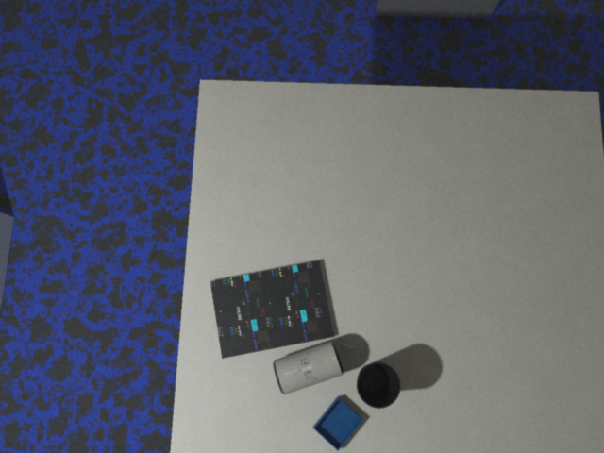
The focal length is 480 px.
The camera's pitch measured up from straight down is 10°.
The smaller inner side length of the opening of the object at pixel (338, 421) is 6 cm.
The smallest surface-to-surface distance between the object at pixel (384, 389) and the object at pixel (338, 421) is 4 cm.
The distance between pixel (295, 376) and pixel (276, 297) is 16 cm.
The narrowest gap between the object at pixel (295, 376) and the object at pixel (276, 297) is 1 cm.
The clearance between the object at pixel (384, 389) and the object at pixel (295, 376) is 3 cm.
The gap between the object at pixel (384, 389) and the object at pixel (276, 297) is 8 cm.
